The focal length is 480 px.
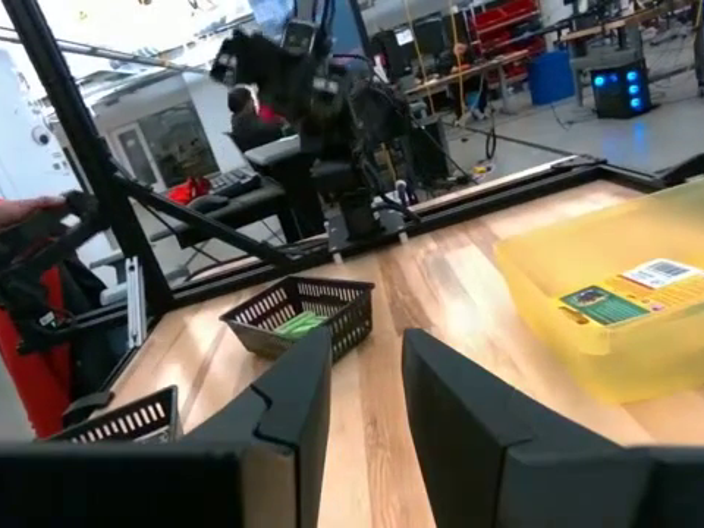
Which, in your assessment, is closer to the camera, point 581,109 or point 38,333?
point 38,333

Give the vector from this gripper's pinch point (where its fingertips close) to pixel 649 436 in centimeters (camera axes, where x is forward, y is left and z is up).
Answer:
(18.2, -17.2, -8.4)

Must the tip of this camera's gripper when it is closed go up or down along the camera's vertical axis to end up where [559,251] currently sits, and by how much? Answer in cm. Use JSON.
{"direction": "up", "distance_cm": 3.1}

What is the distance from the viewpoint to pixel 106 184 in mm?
707

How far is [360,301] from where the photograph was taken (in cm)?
50.2

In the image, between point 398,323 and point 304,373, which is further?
point 398,323

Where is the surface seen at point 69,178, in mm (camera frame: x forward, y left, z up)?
(4040, 2499, 760)

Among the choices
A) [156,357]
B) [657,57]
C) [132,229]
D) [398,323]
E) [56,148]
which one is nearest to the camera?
[398,323]

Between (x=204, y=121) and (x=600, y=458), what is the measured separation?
18.143 feet

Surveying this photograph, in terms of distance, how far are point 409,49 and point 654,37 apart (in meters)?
2.636

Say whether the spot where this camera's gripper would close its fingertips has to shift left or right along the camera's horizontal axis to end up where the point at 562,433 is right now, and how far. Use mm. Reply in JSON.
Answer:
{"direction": "right", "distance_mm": 23}

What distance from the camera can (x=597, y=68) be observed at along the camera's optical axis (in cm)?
476.2

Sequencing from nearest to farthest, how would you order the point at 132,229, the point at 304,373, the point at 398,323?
1. the point at 304,373
2. the point at 398,323
3. the point at 132,229

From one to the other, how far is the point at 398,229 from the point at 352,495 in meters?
0.490

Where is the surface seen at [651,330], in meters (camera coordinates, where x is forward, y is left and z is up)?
(0.296, -0.179, -0.040)

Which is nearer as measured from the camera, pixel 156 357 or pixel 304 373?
pixel 304 373

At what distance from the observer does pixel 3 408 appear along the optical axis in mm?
2680

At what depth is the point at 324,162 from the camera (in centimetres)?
71.9

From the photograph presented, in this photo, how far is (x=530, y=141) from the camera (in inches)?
189.67

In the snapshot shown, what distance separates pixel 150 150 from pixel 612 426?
5.458m

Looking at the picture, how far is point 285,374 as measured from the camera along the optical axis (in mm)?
79

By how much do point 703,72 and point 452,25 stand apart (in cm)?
230.4

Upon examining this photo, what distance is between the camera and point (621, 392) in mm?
316

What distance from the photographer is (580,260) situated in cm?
46.5

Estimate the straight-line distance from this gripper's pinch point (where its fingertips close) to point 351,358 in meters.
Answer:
0.370

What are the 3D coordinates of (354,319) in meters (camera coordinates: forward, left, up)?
(0.499, -0.001, -0.057)
